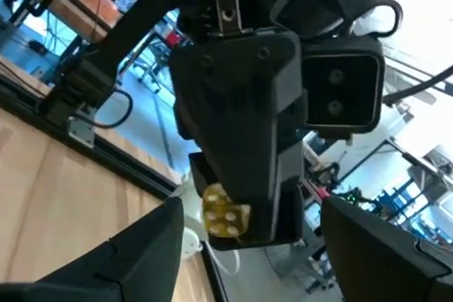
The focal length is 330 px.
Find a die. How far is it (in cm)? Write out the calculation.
Pixel: (224, 215)
Opposite edges: (203, 211), (250, 211)
Size in pixels = 250 - 203 = 47 px
Actual size: about 1.5 cm
Distance from the camera = focal length * actual size / size in pixels = 330 * 1.5 / 47 = 10.5 cm
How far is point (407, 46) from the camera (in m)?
4.208
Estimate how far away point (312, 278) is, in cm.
379.8
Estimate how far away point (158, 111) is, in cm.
403.4
